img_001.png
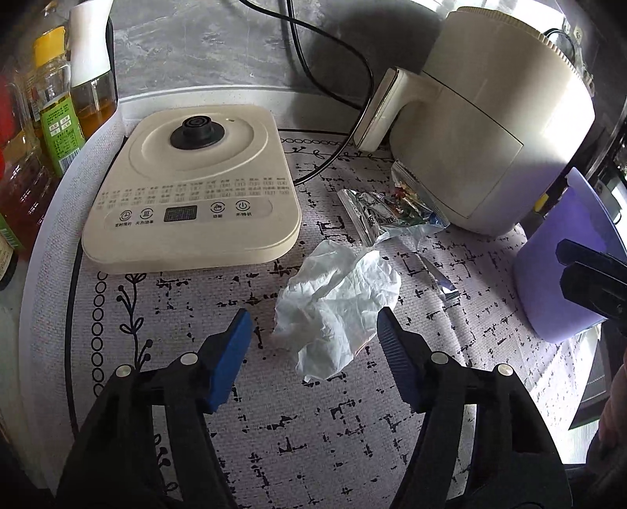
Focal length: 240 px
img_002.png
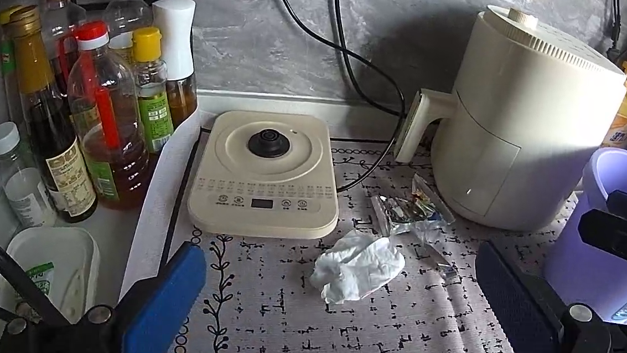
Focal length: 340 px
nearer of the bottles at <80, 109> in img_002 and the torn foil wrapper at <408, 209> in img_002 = the bottles
